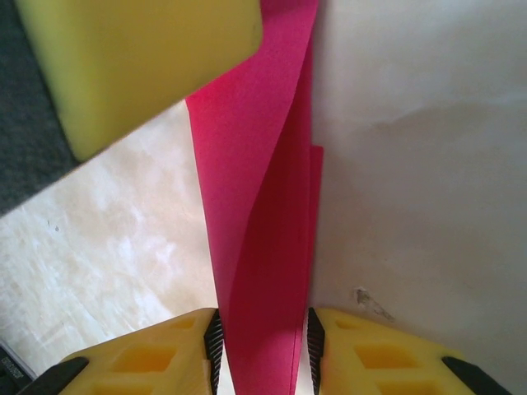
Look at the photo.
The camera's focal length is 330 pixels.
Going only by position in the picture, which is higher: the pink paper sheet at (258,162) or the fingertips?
the pink paper sheet at (258,162)
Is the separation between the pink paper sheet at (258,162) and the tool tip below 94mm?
yep
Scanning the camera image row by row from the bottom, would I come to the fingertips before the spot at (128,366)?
nope
